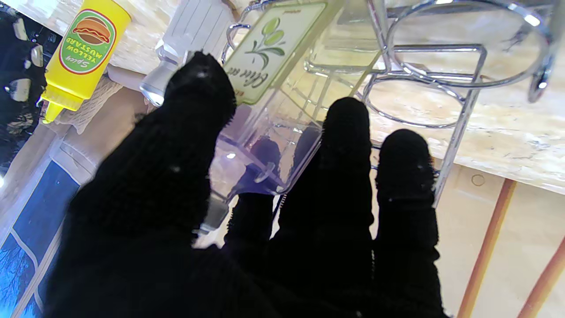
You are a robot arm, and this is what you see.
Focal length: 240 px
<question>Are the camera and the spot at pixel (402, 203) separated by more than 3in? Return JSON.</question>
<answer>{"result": true}</answer>
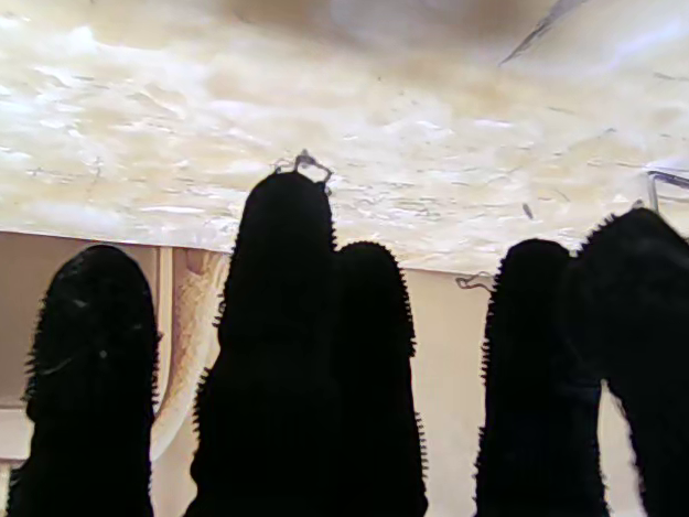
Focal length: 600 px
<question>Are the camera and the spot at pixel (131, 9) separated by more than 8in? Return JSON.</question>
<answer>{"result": false}</answer>
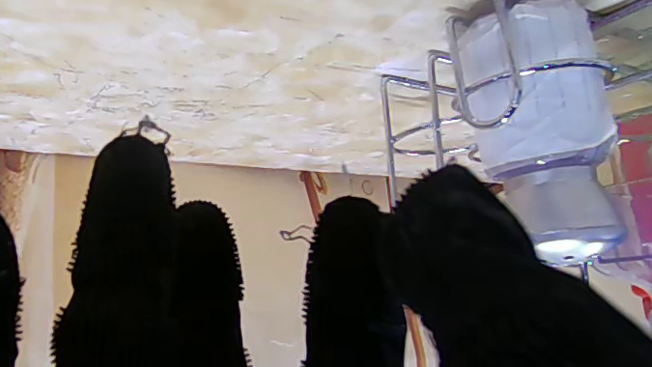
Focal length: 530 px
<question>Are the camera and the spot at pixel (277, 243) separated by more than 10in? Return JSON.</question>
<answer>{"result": true}</answer>
